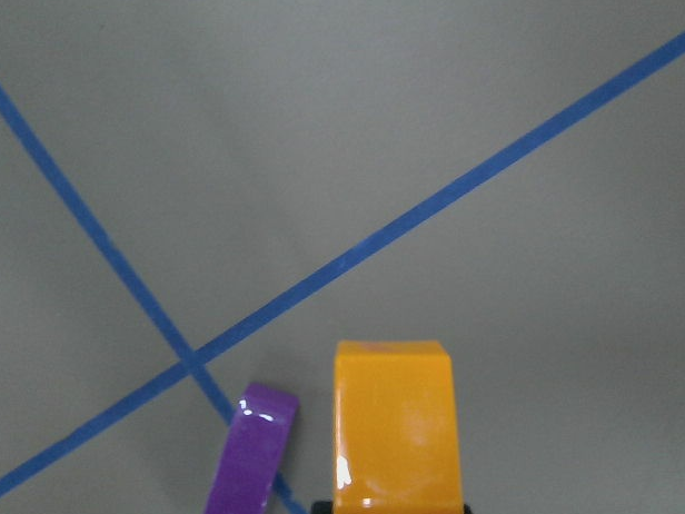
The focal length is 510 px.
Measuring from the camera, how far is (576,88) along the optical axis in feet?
0.909

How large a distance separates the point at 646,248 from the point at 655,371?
0.071 meters

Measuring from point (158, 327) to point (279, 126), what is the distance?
13.8 cm

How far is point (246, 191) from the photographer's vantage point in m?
0.295

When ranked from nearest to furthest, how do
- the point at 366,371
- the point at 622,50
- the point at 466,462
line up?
1. the point at 366,371
2. the point at 622,50
3. the point at 466,462

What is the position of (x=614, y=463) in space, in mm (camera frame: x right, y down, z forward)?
(159, 120, 298)

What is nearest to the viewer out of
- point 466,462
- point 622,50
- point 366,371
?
point 366,371

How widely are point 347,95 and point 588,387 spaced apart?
8.51 inches

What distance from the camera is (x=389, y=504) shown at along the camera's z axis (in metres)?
0.122

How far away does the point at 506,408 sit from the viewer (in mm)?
299

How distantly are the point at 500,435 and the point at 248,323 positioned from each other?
162 mm

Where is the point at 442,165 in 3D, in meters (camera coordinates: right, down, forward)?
(0.056, -0.051, 0.286)

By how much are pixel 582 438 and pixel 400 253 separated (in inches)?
5.96

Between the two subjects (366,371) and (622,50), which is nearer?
(366,371)

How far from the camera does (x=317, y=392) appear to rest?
12.02 inches

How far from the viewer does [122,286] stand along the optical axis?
0.306 m

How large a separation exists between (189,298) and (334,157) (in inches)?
4.66

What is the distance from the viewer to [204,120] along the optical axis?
29.2cm

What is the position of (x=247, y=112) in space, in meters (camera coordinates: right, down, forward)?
(-0.054, -0.081, 0.290)

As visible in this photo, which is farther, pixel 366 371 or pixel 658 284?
pixel 658 284

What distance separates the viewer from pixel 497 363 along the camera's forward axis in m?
0.296

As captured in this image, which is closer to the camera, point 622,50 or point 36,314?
point 622,50

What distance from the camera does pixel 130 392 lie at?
31.3 cm
